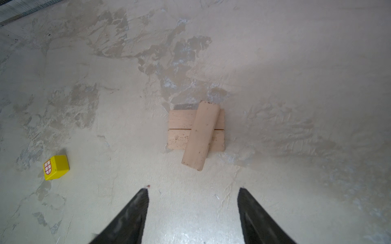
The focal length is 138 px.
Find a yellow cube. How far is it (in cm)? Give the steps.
Location: (56, 167)
Edges: (53, 156), (58, 178)
Size in pixels = √((58 - 53)² + (178 - 156)²) = 23 px
Physical size ≈ 3.7 cm
Distance = focal length · physical size / size in pixels = 138 · 3.7 / 23 = 22.2 cm
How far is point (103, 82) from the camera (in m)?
0.255
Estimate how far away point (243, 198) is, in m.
0.086
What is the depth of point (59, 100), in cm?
28.1
